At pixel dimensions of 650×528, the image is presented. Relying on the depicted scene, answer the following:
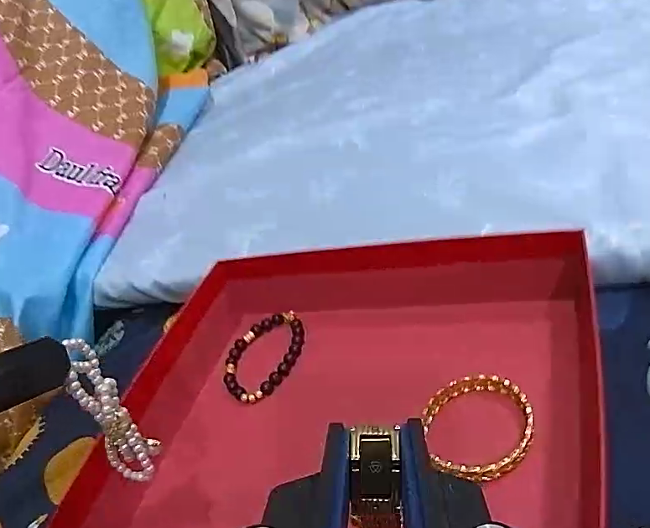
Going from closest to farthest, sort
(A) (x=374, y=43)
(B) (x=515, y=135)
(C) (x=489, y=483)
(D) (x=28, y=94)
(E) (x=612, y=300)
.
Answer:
(C) (x=489, y=483)
(E) (x=612, y=300)
(B) (x=515, y=135)
(D) (x=28, y=94)
(A) (x=374, y=43)

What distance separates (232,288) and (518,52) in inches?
18.88

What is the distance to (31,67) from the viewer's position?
0.563m

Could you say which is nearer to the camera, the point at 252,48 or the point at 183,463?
the point at 183,463

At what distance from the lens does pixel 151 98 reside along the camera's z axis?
63.8cm

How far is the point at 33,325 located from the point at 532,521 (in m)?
0.399

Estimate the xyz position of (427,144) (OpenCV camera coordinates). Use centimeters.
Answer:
(8.5, -10.3, 42.9)

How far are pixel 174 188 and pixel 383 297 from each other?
0.961 feet

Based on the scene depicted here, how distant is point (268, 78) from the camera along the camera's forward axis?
2.678 feet

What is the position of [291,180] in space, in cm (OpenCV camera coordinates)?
(-3.0, -7.3, 44.9)

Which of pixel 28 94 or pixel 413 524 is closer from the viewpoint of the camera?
pixel 413 524

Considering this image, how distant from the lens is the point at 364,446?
11.3 centimetres

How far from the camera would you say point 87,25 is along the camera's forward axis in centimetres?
61.7

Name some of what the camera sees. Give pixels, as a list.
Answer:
- pearl strand (114, 420)

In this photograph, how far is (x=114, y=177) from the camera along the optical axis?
0.526m

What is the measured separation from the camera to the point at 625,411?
0.209 meters

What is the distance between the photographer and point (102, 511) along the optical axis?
0.773ft

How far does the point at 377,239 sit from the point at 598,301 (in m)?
0.147
